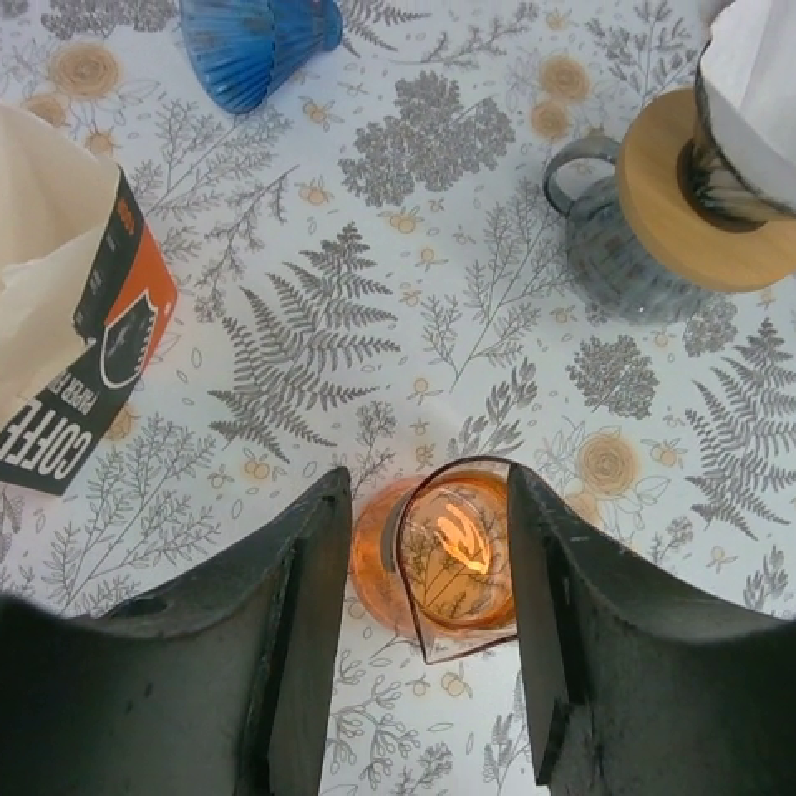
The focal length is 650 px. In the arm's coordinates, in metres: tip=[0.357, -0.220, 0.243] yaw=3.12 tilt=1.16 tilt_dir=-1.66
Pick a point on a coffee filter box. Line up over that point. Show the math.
Coffee filter box: pixel (37, 289)
Spot straight below the gripper: (367, 550)
Error right in the image ≈ -0.134 m
Error up in the image ≈ 0.086 m
Image right, in the arm's axes = (cos(yaw), sin(yaw)) = (cos(3.12), sin(3.12)) = (-1.000, 0.022)
Image up, in the arm's axes = (-sin(yaw), cos(yaw)) = (-0.022, -1.000)
Move = error right × image right + error up × image up = -0.134 × (-1.000, 0.022) + 0.086 × (-0.022, -1.000) = (0.132, -0.089) m
New position = tip + move = (0.357, -0.220) + (0.132, -0.089) = (0.489, -0.309) m
Length of the move = √(0.132² + (-0.089)²) = 0.159 m
Lined up already (within 0.02 m)? 0.159 ≥ 0.02, so no
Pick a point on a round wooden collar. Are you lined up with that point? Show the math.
Round wooden collar: pixel (715, 257)
Spot straight below the gripper: (367, 550)
Error right in the image ≈ 0.171 m
Error up in the image ≈ 0.142 m
Image right, in the arm's axes = (cos(yaw), sin(yaw)) = (cos(3.12), sin(3.12)) = (-1.000, 0.022)
Image up, in the arm's axes = (-sin(yaw), cos(yaw)) = (-0.022, -1.000)
Move = error right × image right + error up × image up = 0.171 × (-1.000, 0.022) + 0.142 × (-0.022, -1.000) = (-0.174, -0.138) m
New position = tip + move = (0.357, -0.220) + (-0.174, -0.138) = (0.183, -0.358) m
Length of the move = √((-0.174)² + (-0.138)²) = 0.222 m
Lined up (within 0.02 m)? 0.222 ≥ 0.02, so no
